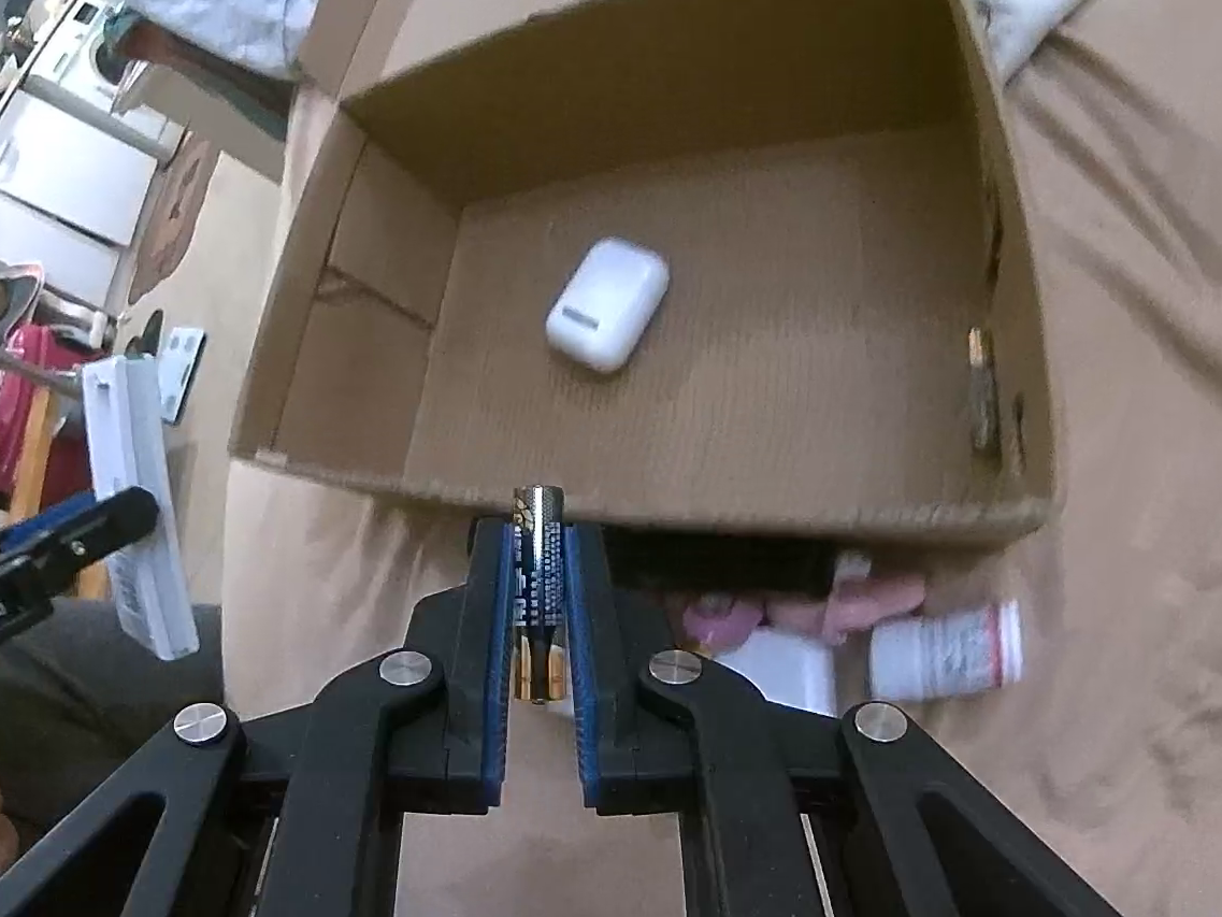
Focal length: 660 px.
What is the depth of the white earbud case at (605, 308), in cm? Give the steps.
True size ~ 5.7 cm
Edge pixels: (573, 363), (641, 247)
Apparent size = sqrt((641 - 573)**2 + (363 - 247)**2) = 134 px
Depth = focal length * true size / apparent size = 660 * 5.7 / 134 = 28.1 cm
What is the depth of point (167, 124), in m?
2.482
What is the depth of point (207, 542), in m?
1.282
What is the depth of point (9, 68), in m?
1.849
